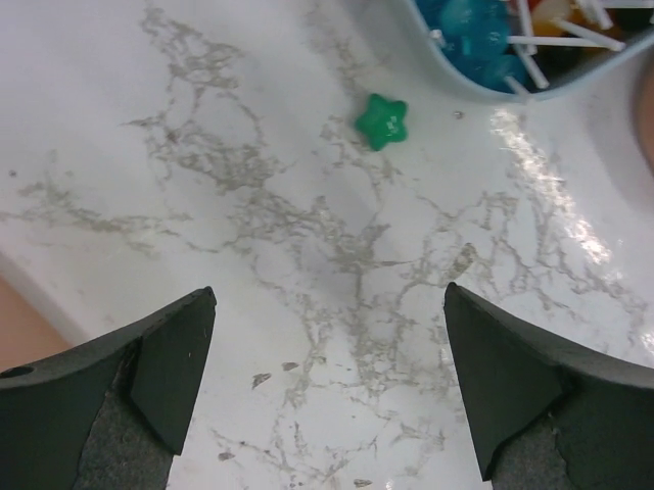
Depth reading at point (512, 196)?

7.3 inches

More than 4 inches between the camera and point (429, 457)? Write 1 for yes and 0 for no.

1

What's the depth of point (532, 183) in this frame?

7.2 inches

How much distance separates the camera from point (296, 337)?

8.6 inches

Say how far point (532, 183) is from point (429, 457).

6.5 inches

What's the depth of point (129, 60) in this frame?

7.3 inches

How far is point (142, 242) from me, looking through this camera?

8.3 inches

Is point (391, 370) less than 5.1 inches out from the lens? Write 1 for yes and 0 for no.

0

